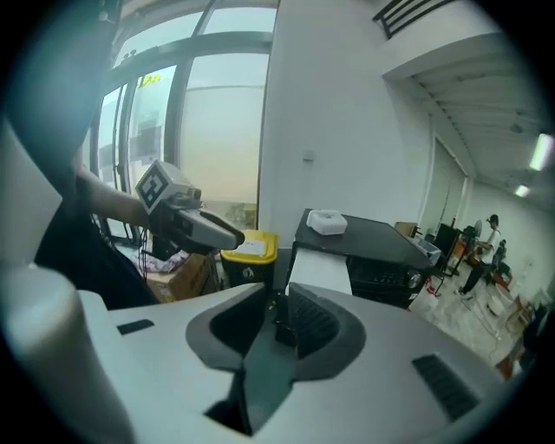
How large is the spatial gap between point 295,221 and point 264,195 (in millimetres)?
360

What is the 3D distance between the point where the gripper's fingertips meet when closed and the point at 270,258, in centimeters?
75.3

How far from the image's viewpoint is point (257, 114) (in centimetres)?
107.0

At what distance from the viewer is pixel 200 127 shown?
1048 millimetres

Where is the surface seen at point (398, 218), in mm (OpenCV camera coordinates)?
(1575, -15, 1341)

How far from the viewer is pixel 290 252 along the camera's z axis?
104.6 centimetres

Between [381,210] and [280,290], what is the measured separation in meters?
1.41

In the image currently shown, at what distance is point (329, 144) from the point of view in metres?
0.95

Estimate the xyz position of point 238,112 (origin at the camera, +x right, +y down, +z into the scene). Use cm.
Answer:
(-38.8, -106.3, 104.3)

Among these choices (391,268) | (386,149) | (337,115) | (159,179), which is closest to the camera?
(159,179)

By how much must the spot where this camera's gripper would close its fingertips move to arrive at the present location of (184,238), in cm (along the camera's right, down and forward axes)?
(-13.2, -2.6, 6.4)

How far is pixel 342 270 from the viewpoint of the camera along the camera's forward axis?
1.228 feet

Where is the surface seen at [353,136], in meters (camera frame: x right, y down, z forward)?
(0.669, -0.737, 0.941)

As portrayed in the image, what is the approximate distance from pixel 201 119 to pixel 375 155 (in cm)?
177.4

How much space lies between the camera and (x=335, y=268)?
380mm

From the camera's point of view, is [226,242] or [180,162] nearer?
[226,242]

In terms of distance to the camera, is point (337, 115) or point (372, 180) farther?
point (372, 180)

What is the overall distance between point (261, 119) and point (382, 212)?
1.63 metres

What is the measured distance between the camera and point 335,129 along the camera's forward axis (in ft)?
2.98

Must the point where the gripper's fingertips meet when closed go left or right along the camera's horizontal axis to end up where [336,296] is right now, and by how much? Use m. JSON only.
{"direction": "right", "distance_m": 0.044}

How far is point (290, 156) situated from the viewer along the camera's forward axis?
37.61 inches

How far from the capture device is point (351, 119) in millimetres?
882

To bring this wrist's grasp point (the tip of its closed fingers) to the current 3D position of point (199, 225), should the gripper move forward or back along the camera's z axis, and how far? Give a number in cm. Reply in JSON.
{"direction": "forward", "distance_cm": 6.2}

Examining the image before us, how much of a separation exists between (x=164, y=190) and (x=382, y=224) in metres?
1.00

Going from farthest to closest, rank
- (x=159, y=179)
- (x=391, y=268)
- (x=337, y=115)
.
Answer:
(x=337, y=115), (x=391, y=268), (x=159, y=179)

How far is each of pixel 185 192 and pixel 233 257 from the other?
2.258 ft
